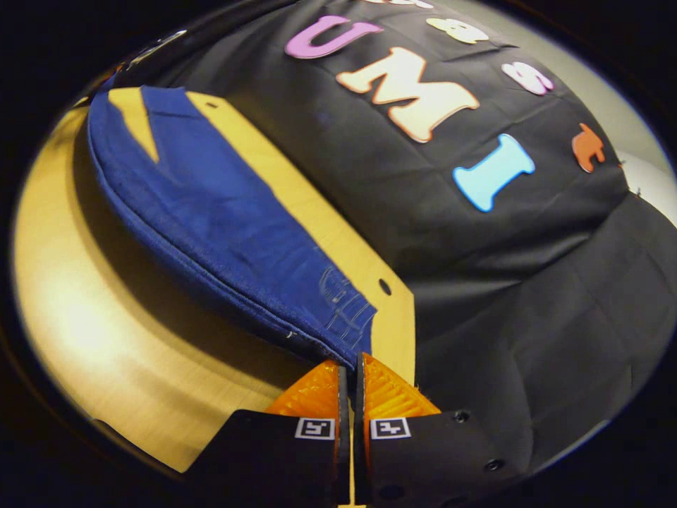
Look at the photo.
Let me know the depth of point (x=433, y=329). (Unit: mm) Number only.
824
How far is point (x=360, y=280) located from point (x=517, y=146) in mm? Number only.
666
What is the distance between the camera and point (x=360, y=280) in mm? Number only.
505
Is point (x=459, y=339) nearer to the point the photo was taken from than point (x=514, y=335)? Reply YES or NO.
NO
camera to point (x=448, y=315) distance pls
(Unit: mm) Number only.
783
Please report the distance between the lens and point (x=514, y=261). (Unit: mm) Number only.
630
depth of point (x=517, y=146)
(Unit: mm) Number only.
442
